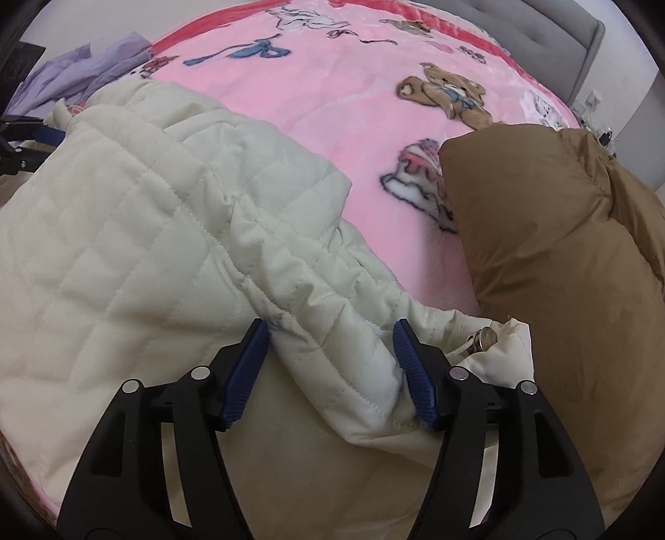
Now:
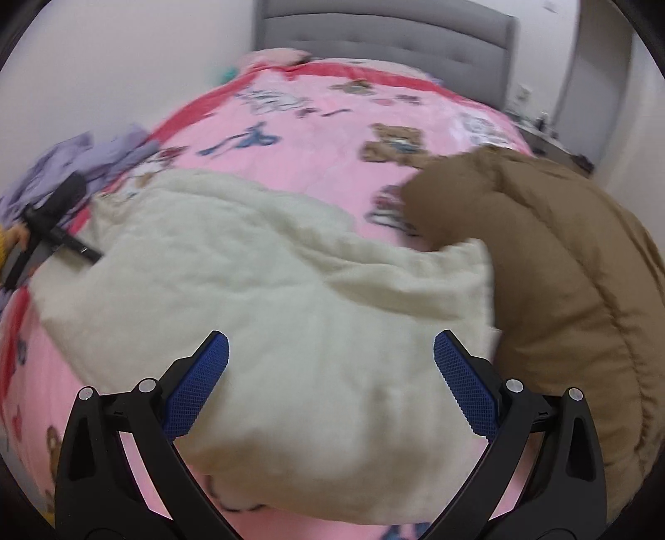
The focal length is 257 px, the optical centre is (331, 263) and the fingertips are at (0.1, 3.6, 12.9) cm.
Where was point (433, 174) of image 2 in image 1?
[498, 140]
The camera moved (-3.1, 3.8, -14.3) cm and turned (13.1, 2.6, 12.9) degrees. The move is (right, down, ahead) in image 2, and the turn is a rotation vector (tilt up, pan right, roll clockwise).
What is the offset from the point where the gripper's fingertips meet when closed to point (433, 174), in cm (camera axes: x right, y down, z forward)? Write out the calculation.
Same point in image 1: (498, 140)
Lens distortion: too large to triangulate
Depth ~ 30.0 cm
Right of the camera ~ 13.3 cm
Down from the camera ~ -11.6 cm
Offset = (right, down, depth) - fingertips = (13.3, -11.6, 30.0) - (0.1, 3.6, 12.9) = (13.2, -15.2, 17.1) cm
Between the fingers? no
